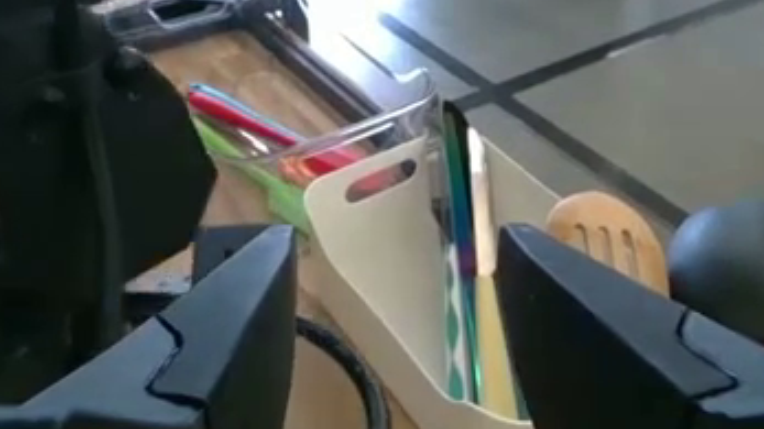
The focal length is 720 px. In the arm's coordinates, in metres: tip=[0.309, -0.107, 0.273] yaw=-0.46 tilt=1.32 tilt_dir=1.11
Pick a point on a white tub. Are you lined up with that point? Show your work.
White tub: at (401, 298)
Spot straight below the gripper: below the picture
Gap right in the picture ≈ 0.021 m
Gap up in the picture ≈ 0.238 m
Picture right, in the arm's axes = (cos(yaw), sin(yaw)) = (cos(-0.46), sin(-0.46)) = (0.896, -0.444)
Picture up, in the arm's axes = (-sin(yaw), cos(yaw)) = (0.444, 0.896)
Move = gap right * picture right + gap up * picture up = 0.021 * (0.896, -0.444) + 0.238 * (0.444, 0.896) = (0.124, 0.204) m
New position = tip + move = (0.309, -0.107) + (0.124, 0.204) = (0.433, 0.097) m
Length of the move = sqrt(0.124^2 + 0.204^2) = 0.239 m
Lined up (within 0.02 m)? 0.239 >= 0.02, so no
